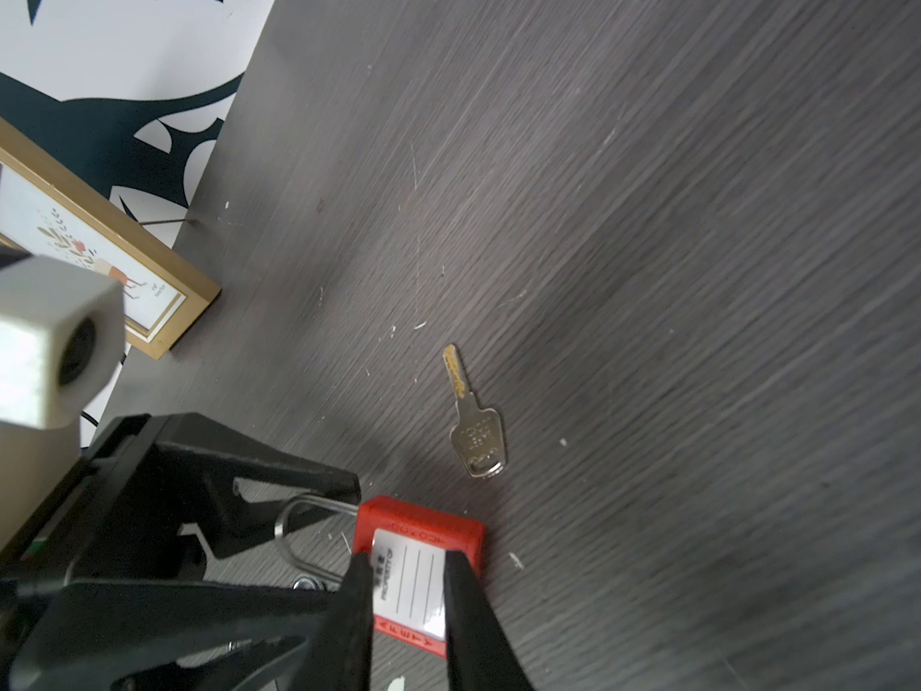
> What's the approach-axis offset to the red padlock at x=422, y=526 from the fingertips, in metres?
0.035
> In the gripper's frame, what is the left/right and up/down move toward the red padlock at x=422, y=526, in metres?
0.006 right, 0.027 down
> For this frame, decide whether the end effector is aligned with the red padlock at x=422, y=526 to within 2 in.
Yes
